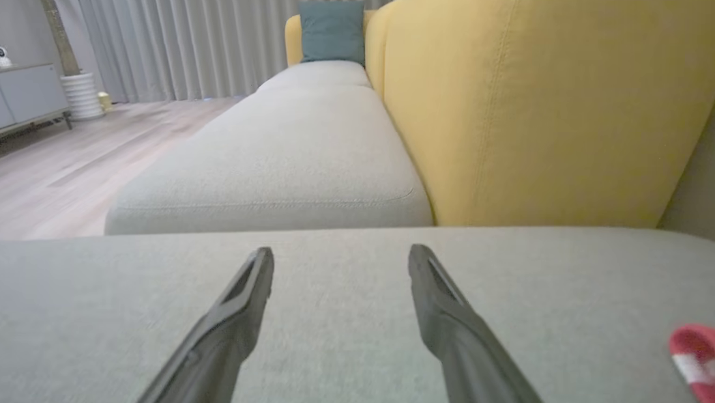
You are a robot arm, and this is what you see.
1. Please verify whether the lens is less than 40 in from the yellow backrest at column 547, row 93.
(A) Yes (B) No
A
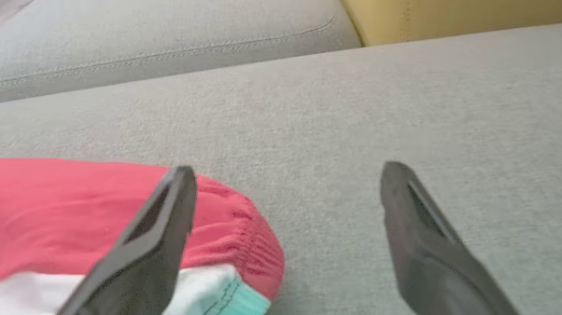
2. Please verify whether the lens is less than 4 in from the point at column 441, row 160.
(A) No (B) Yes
A
